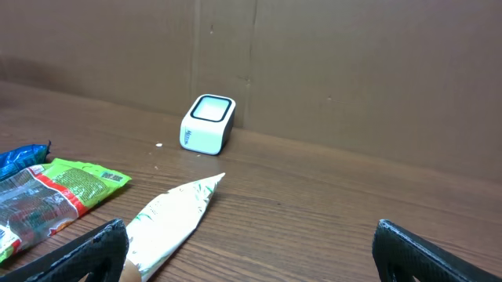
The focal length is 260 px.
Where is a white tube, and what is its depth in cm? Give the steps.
Position in the image: (165, 223)
Endpoints: (153, 200), (189, 233)
Size in the image = sqrt((189 - 153)^2 + (233 - 200)^2) = 49 px
Real size: about 6.0 cm
Depth = focal length * real size / size in the image = 260 * 6.0 / 49 = 31.8 cm
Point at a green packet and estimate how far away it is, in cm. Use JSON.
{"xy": [52, 191], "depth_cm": 32.0}
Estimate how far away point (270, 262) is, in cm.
30.4
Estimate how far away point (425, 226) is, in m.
0.396
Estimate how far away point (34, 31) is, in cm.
72.0
